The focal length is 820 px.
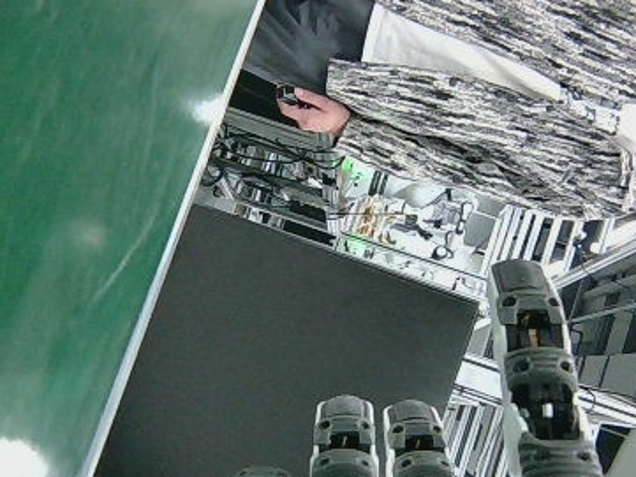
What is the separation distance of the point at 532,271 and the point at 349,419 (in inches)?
2.55

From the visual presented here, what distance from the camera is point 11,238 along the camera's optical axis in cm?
13.9

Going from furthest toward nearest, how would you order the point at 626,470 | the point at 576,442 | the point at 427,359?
the point at 427,359 → the point at 576,442 → the point at 626,470

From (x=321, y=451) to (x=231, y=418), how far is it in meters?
0.323

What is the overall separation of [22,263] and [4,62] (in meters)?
0.043

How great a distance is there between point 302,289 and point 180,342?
3.42 inches

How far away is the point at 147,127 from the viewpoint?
194 mm

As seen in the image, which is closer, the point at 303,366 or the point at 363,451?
the point at 363,451

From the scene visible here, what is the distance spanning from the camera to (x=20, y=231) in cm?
14.2

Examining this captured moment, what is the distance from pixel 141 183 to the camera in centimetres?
20.8

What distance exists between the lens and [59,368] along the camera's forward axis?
190mm

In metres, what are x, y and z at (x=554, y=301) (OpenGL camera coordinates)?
(0.061, -0.016, -0.207)

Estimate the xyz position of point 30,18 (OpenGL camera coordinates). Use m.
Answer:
(-0.040, 0.031, -0.120)

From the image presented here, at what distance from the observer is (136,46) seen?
16.8cm

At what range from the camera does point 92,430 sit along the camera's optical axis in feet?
0.794

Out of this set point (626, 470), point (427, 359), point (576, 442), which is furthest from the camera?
point (427, 359)

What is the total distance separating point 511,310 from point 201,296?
360 mm

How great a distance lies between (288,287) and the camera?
536 mm

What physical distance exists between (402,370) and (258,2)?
0.300 metres

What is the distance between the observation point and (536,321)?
0.201 metres

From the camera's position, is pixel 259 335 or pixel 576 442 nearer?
pixel 576 442

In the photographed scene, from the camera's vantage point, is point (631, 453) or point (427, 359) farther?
point (427, 359)

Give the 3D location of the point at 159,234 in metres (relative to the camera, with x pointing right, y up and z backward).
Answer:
(-0.047, 0.001, -0.246)
